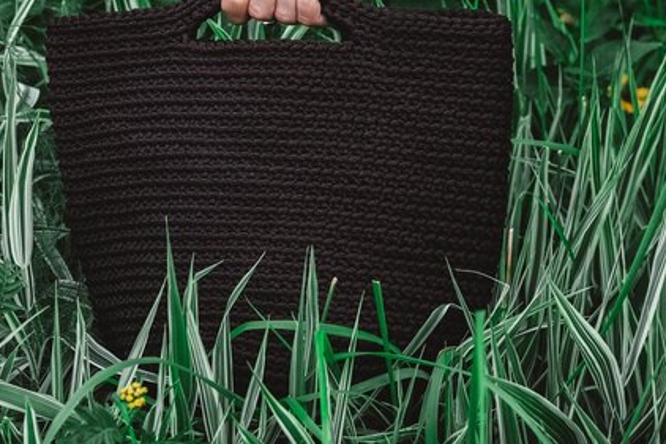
The knitted bag @ (284, 161) appears at a camera distance of 1.22 metres.
The distance from the camera to pixel (366, 112) comes out to 1.21 metres.
The camera is separated from pixel (65, 32) by 1.24 metres.
